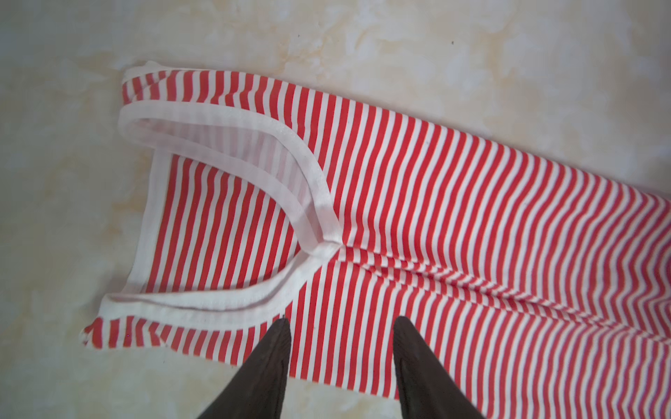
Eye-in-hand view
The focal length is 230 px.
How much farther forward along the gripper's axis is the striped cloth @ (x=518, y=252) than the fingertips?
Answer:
approximately 8.2 centimeters
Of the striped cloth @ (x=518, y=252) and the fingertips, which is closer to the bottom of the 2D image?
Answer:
the fingertips
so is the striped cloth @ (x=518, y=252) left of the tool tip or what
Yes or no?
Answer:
no
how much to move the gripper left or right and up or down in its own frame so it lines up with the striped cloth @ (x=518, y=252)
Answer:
13.9 centimeters to the right, 2.3 centimeters down
